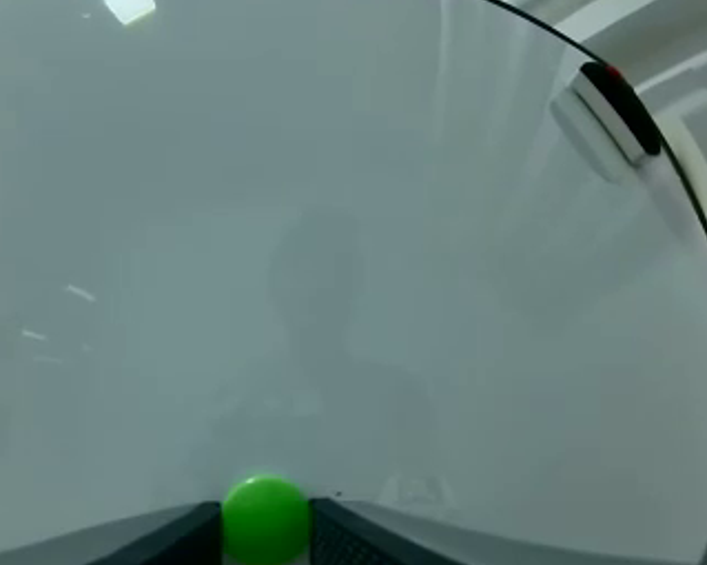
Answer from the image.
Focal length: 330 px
closer: pixel (136, 368) or pixel (231, 56): pixel (136, 368)
pixel (344, 411) camera depth: 12 centimetres
pixel (470, 439) vs pixel (318, 98) farther: pixel (318, 98)
pixel (360, 499) depth (from camera): 11 centimetres
depth of pixel (142, 29): 17 centimetres
